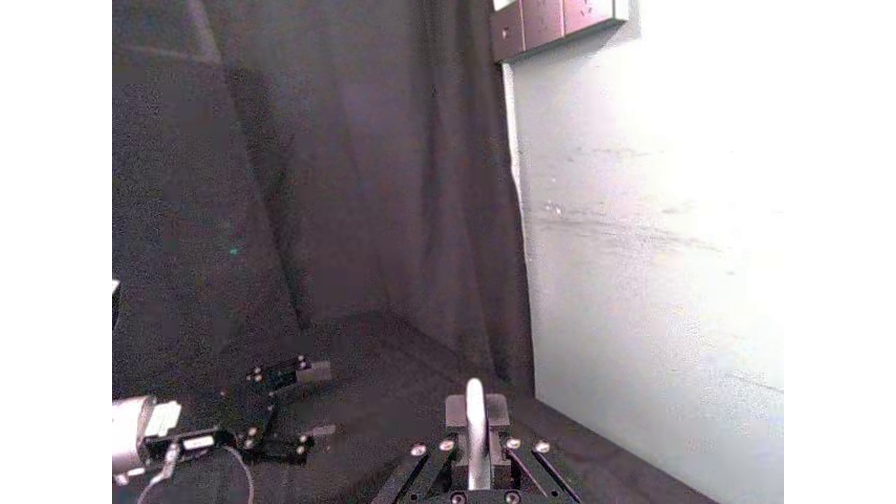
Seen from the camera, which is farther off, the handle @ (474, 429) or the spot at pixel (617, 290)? Farther: the spot at pixel (617, 290)
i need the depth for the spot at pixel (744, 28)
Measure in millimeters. Estimated at 485 mm.
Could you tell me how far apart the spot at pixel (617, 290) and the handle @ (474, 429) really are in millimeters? Just about 662 mm.
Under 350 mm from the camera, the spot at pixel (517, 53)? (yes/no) No.
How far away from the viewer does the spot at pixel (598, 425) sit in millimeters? Close to 870 mm.
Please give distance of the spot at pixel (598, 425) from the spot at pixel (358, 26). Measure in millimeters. Around 908 mm.
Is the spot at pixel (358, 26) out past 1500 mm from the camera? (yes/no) No.
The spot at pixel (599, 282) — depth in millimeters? Roughly 763 mm from the viewpoint.
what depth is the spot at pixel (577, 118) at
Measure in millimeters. That's 703 mm.
